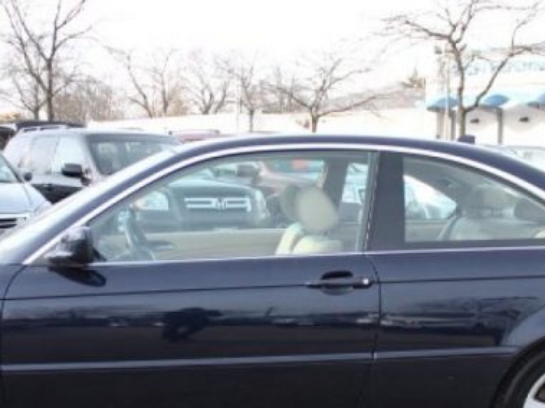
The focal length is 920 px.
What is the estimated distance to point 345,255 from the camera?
404 cm

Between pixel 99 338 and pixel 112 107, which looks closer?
pixel 99 338

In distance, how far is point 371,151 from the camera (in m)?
4.28

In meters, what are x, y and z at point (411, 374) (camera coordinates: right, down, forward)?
(0.61, 0.74, 3.98)

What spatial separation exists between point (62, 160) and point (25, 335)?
8545mm

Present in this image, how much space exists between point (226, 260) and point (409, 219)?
33.5 inches

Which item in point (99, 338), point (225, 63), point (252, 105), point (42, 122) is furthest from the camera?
point (225, 63)

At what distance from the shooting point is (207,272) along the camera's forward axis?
3.92 metres

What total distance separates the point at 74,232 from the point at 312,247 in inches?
41.3

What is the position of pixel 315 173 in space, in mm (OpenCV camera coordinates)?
(198, -140, 4292)

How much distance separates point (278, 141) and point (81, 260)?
1.08 m

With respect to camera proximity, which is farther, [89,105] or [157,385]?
[89,105]

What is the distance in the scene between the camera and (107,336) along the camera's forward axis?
12.5 feet

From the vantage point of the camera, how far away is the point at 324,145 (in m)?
4.29

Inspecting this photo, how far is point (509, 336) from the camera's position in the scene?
13.2ft

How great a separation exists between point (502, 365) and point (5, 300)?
85.3 inches

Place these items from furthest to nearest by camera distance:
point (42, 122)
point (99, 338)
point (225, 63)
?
point (225, 63)
point (42, 122)
point (99, 338)

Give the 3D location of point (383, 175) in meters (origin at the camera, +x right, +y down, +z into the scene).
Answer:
(0.50, -0.12, 4.23)

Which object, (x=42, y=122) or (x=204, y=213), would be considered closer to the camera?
(x=204, y=213)

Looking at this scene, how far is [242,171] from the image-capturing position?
14.2ft

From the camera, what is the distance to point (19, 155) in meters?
13.4

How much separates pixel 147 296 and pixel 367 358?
3.21 ft

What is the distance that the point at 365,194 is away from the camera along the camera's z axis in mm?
4188
